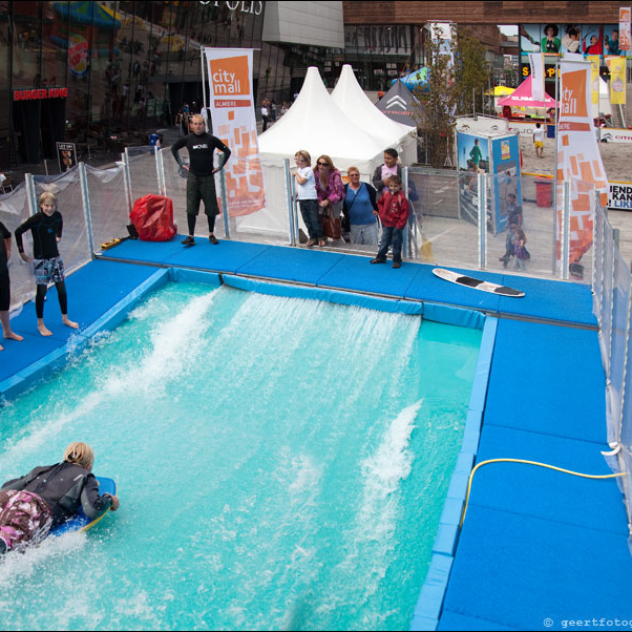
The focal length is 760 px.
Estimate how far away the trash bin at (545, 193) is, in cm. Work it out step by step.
Opposite edges: (544, 179), (544, 207)
Physical size: about 37.8 cm
Size in pixels = 207 - 179 = 28 px
Depth = focal length * physical size / size in pixels = 760 * 37.8 / 28 = 1026.0 cm
